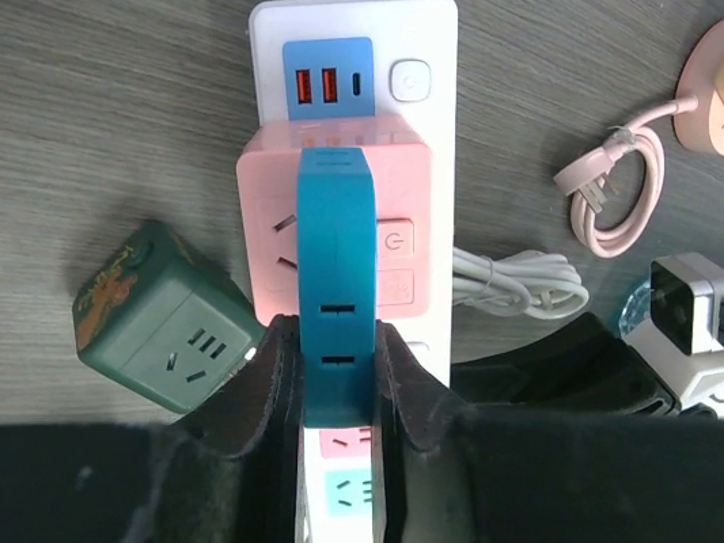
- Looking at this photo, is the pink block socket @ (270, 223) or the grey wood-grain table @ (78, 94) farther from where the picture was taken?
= grey wood-grain table
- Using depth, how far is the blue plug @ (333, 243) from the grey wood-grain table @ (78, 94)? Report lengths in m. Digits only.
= 0.163
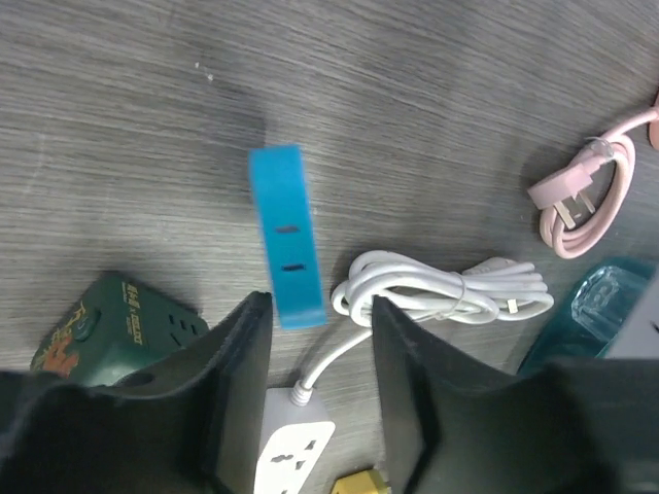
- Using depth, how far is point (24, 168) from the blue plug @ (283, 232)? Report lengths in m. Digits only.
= 0.099
